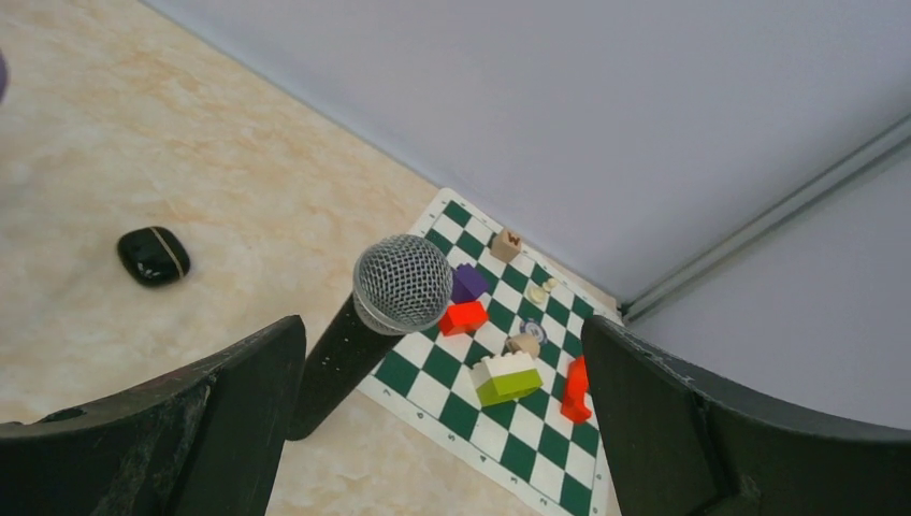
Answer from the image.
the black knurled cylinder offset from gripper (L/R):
5.4 centimetres left.
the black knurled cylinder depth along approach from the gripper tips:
5.1 centimetres.
